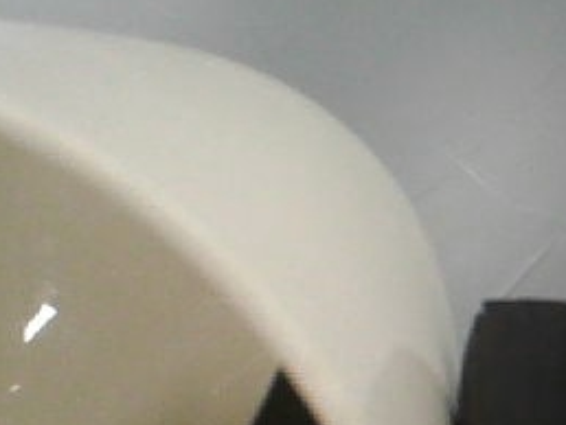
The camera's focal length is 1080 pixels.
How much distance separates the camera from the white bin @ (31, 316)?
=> 17.8 centimetres
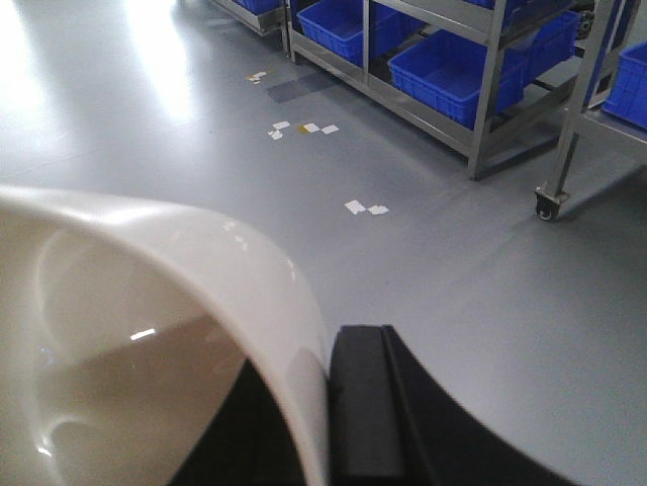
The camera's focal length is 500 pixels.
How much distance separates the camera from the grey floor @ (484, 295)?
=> 135.3 centimetres
